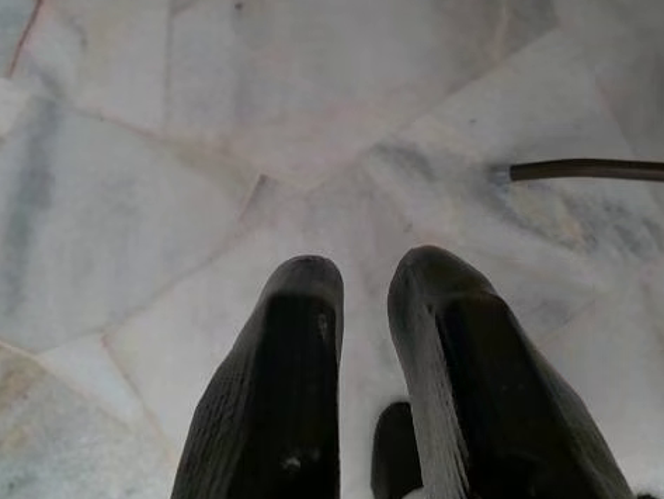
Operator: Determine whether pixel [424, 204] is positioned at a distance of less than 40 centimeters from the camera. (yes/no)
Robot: No.
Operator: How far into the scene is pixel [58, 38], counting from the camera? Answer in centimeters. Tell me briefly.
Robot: Pixel [58, 38] has a depth from the camera of 81.1 centimeters.
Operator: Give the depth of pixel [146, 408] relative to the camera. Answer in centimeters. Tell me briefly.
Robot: In camera coordinates, pixel [146, 408] has a depth of 67.2 centimeters.
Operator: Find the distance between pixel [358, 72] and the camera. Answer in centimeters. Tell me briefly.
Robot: Measured from the camera, pixel [358, 72] is 80.3 centimeters away.
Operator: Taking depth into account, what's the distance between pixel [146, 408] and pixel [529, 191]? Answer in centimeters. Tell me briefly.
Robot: The real-world distance between pixel [146, 408] and pixel [529, 191] is approximately 54.9 centimeters.
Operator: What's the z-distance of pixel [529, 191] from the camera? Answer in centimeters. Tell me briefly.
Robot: In camera coordinates, pixel [529, 191] has a depth of 74.5 centimeters.
